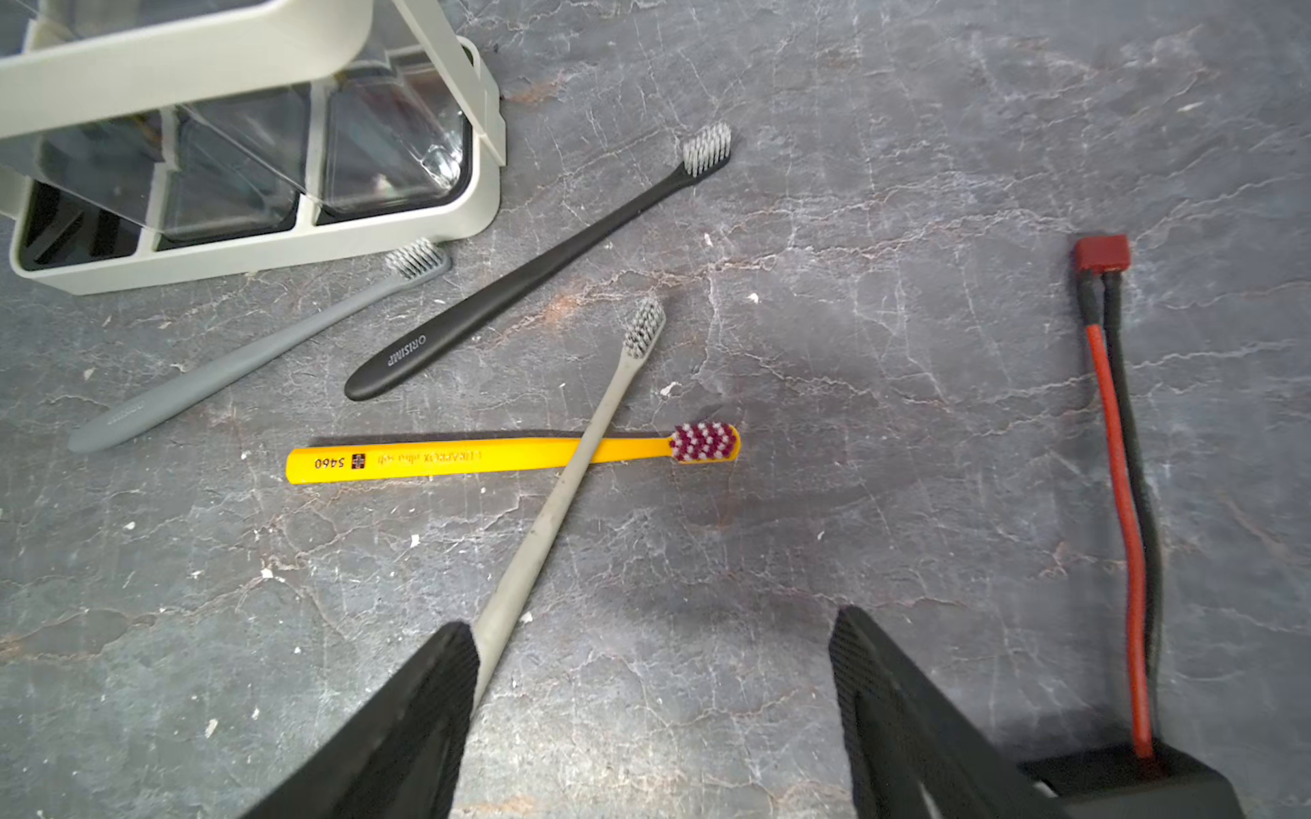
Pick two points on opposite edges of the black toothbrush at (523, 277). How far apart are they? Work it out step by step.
True span ~ 18.5 cm
Edges: (348, 398), (732, 134)
Apparent span = sqrt((732 - 348)**2 + (398 - 134)**2) = 466 px
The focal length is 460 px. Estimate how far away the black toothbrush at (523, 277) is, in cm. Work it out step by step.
Depth = focal length * true span / apparent span = 460 * 18.5 / 466 = 18.3 cm
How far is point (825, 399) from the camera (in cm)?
17.1
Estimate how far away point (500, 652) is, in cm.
16.5
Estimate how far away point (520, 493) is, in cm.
17.9
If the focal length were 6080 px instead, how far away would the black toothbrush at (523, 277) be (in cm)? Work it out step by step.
Depth = focal length * true span / apparent span = 6080 * 18.5 / 466 = 241.4 cm
